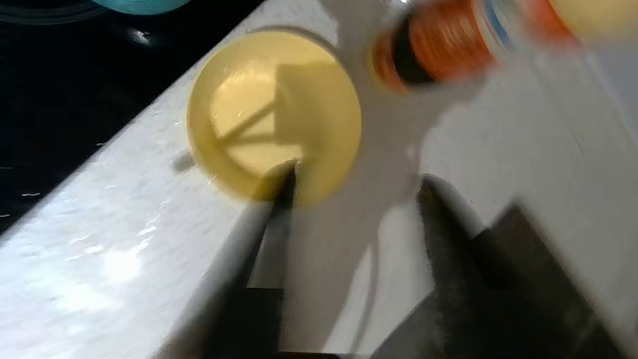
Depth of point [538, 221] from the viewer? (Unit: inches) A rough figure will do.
15
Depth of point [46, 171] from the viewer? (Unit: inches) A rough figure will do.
11
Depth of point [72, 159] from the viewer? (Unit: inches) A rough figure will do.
11
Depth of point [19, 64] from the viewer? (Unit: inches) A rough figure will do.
10
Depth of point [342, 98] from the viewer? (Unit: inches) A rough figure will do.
12
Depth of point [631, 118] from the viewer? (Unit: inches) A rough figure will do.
16
